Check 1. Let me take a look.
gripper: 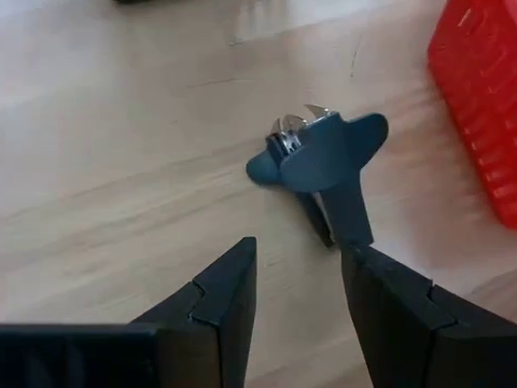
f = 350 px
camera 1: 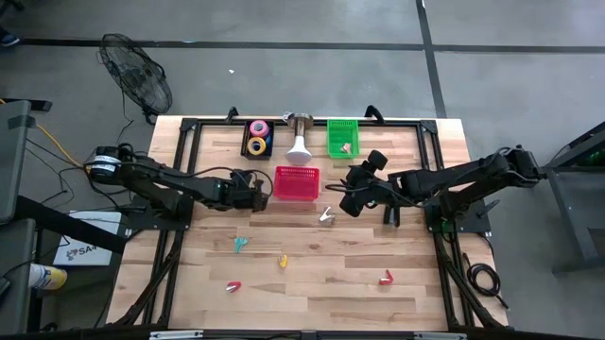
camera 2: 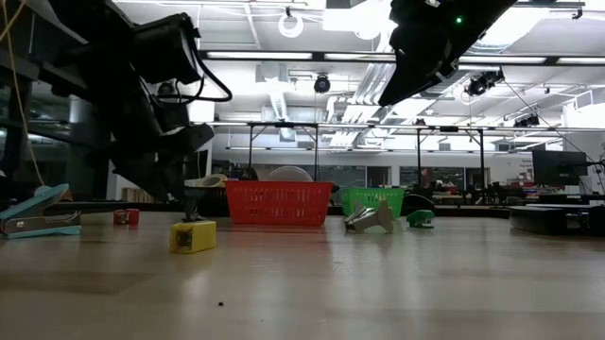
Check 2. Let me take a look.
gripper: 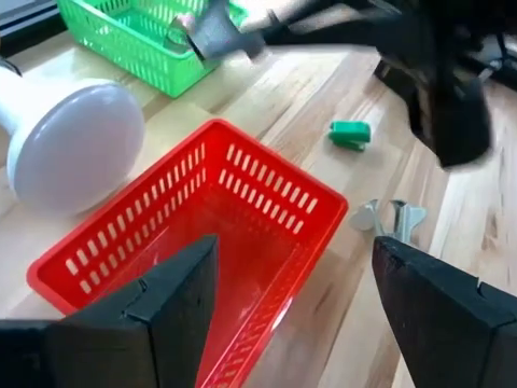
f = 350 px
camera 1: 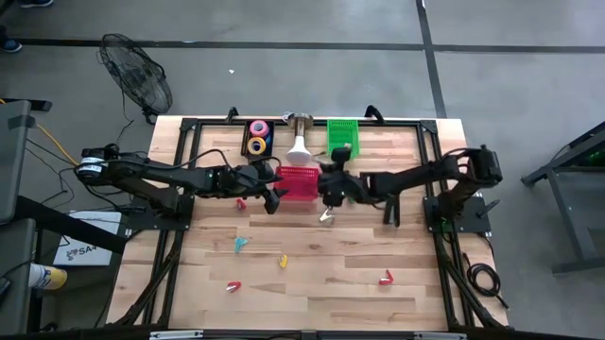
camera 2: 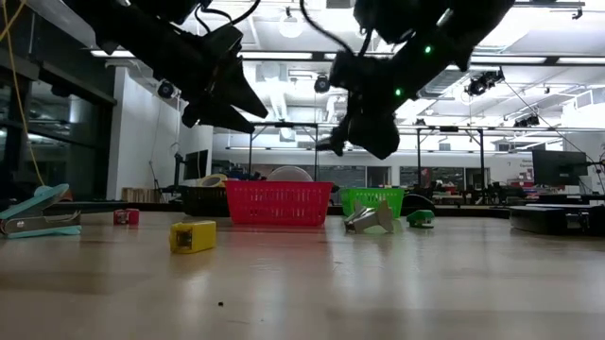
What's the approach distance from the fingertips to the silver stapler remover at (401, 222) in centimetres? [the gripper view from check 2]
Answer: 16.2 cm or so.
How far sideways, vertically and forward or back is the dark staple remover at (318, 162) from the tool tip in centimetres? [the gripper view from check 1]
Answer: About 0.5 cm to the right, 3.0 cm up and 0.4 cm forward.
